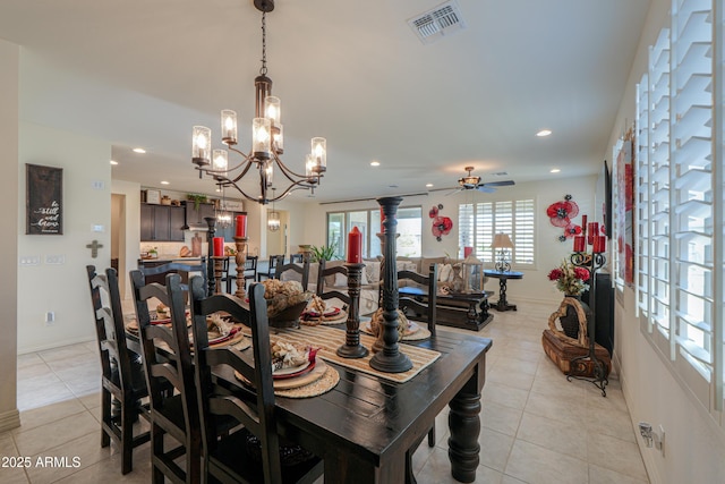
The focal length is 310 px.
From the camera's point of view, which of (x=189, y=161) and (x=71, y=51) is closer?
(x=71, y=51)

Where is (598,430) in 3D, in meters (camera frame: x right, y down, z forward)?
(1.60, 1.28, 2.10)

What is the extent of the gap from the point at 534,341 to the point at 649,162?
3.02 m

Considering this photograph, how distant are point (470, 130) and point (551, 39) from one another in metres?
1.57

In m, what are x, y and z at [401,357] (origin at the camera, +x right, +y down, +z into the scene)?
(0.16, 0.48, 1.28)

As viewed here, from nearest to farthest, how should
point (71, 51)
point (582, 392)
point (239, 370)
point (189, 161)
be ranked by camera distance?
1. point (239, 370)
2. point (71, 51)
3. point (582, 392)
4. point (189, 161)

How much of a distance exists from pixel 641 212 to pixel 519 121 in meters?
1.86

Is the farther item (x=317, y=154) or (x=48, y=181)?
(x=48, y=181)

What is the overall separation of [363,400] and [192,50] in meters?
2.35

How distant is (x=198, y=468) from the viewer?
49.3 inches

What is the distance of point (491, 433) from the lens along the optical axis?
2076 millimetres

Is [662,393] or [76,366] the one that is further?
[76,366]

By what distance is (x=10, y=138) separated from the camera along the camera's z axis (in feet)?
6.70

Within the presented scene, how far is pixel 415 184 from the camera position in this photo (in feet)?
22.2

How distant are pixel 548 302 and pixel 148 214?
876 cm

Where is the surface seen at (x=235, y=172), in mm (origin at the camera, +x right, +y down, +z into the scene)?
(-2256, -1223, 5477)

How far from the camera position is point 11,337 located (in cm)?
207

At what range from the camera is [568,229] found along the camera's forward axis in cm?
598

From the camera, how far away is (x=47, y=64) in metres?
2.26

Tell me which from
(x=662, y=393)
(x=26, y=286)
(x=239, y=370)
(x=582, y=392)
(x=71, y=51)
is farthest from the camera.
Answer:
(x=26, y=286)

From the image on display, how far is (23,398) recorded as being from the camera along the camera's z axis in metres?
2.44

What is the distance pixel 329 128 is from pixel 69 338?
3881 millimetres

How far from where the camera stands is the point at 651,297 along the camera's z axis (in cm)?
147
